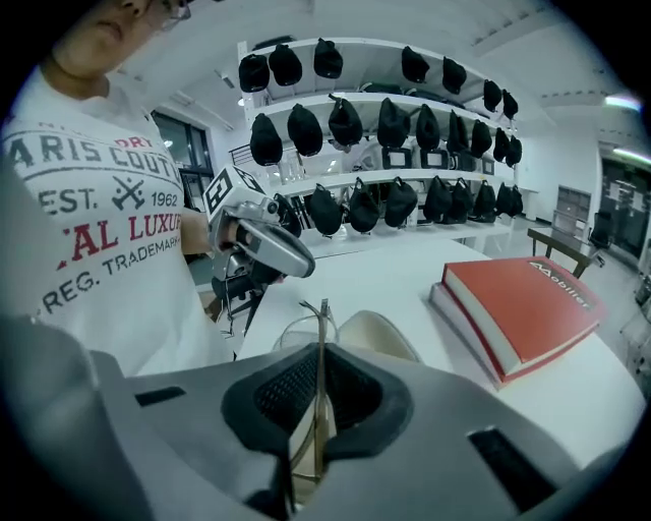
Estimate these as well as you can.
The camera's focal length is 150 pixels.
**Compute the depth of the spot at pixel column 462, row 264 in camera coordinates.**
Approximately 18 cm.

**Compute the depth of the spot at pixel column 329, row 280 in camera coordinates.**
Approximately 35 cm.

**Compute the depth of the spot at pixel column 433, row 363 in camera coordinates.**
Approximately 14 cm.

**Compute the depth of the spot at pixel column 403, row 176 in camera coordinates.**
Approximately 69 cm.

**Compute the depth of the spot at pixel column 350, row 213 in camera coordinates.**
Approximately 71 cm.

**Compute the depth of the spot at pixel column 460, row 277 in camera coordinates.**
Approximately 16 cm.

